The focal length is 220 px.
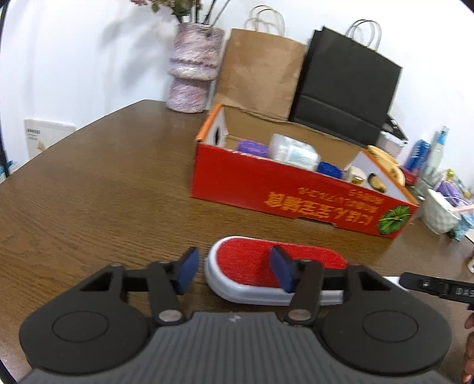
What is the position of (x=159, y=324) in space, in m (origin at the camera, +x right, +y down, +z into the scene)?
(-0.022, 0.037, 0.054)

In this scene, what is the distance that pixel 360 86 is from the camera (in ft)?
1.468

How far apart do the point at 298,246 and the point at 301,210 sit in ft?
0.286

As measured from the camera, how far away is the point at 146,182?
25.9 cm

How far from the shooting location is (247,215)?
25.5 centimetres

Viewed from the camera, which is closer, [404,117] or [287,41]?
[287,41]

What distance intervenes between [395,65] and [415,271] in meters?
0.511

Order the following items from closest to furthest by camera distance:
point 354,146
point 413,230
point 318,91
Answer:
point 413,230
point 354,146
point 318,91

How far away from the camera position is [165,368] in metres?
0.037

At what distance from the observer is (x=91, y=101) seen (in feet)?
2.084

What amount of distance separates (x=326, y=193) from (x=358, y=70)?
1.366ft

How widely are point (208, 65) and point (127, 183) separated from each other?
0.387m

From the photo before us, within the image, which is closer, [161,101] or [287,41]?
[287,41]

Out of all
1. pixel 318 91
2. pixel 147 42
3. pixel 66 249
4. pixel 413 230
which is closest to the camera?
pixel 66 249

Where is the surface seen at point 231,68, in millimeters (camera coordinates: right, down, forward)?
(-14, -345, 519)

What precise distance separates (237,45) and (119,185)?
482mm

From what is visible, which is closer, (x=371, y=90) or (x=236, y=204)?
(x=236, y=204)

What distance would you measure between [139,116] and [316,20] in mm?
549

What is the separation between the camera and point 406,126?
57.5cm

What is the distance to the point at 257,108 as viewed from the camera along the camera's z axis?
54.3 cm

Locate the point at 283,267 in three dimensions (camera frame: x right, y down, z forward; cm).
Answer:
(2.5, 3.7, 11.1)

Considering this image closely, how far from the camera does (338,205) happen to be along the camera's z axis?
25.2cm

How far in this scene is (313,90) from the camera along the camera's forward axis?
47.5 centimetres
